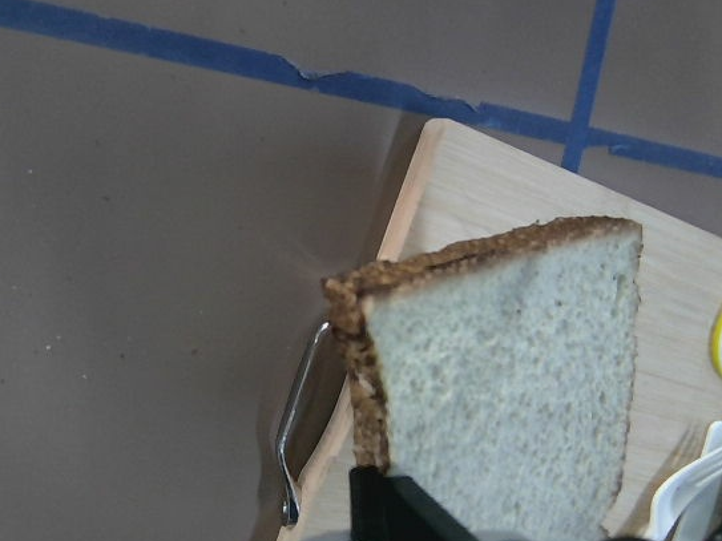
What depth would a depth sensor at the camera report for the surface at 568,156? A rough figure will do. 271 millimeters.
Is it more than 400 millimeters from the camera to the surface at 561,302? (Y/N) N.
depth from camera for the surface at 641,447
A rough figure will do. 313 millimeters.
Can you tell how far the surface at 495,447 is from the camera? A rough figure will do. 175 millimeters.
